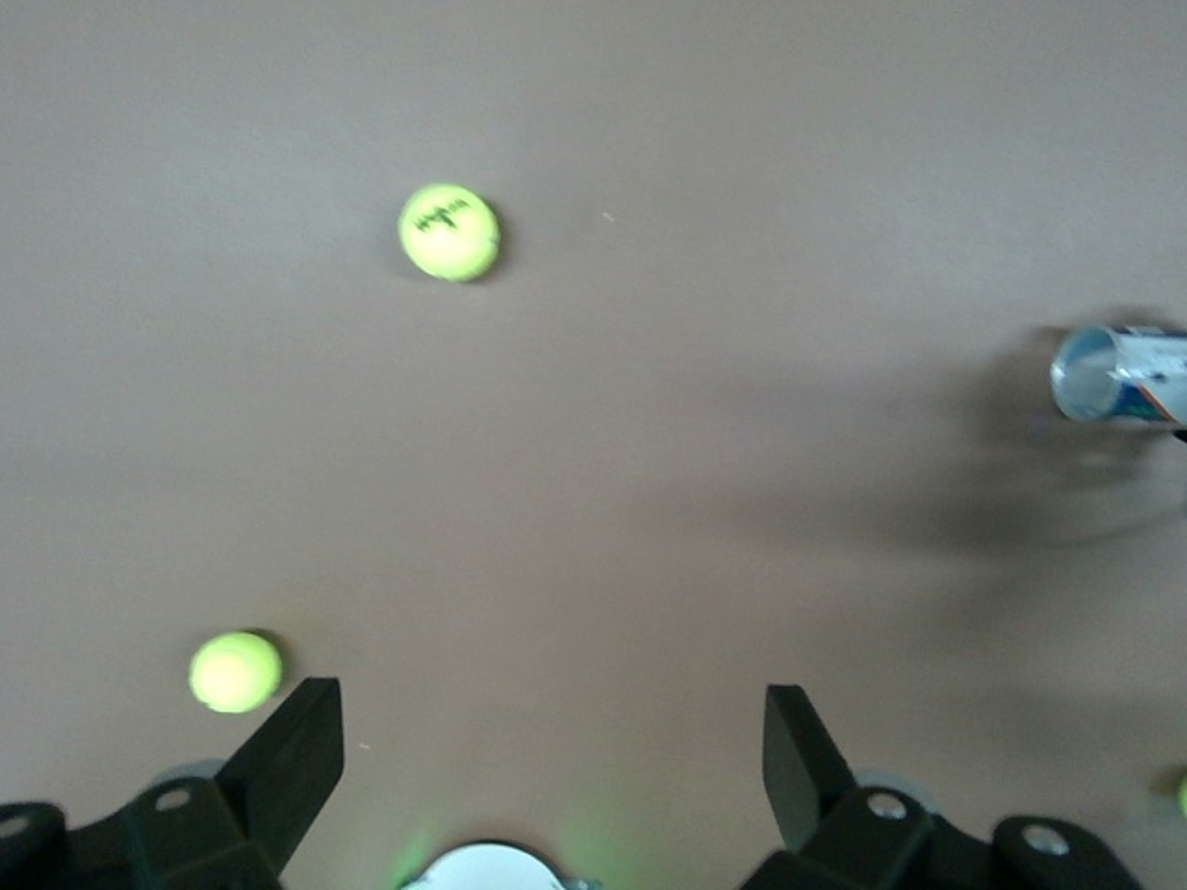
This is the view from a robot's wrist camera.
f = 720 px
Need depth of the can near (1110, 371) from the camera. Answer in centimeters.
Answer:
56
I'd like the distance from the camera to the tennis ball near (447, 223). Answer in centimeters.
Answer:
52
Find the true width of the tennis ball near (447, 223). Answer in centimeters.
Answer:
7
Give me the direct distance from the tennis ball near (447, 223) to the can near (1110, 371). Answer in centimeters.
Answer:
52
